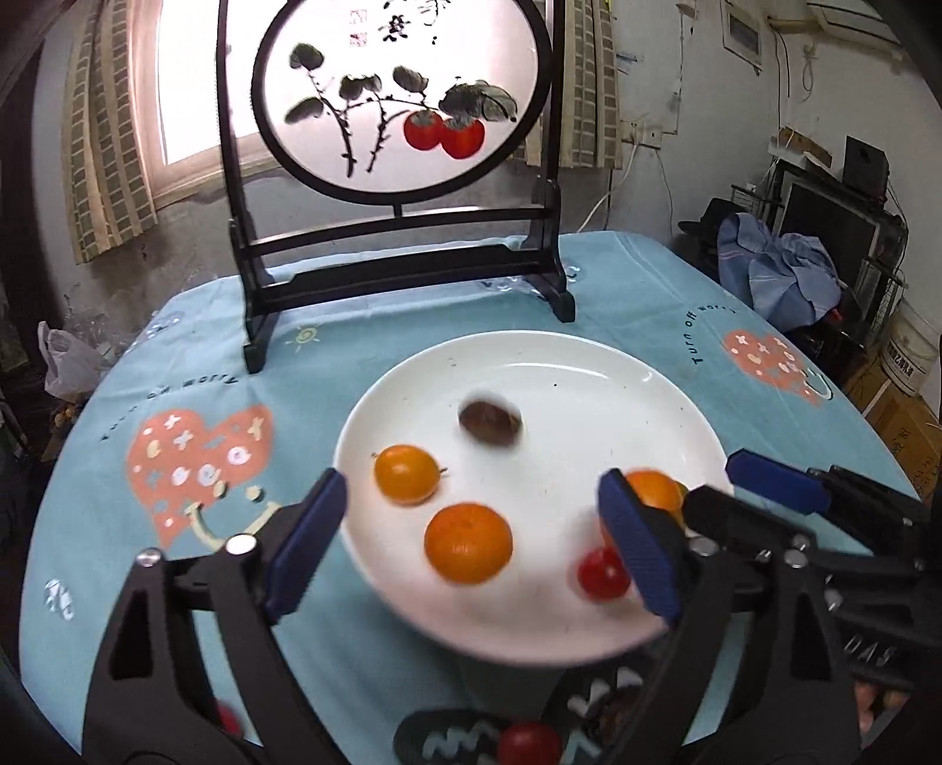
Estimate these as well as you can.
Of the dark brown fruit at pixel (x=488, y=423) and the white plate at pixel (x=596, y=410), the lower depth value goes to the dark brown fruit.
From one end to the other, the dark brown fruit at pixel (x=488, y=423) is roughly 4.2 centimetres.
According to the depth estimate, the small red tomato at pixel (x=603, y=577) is 14.8 centimetres from the camera.
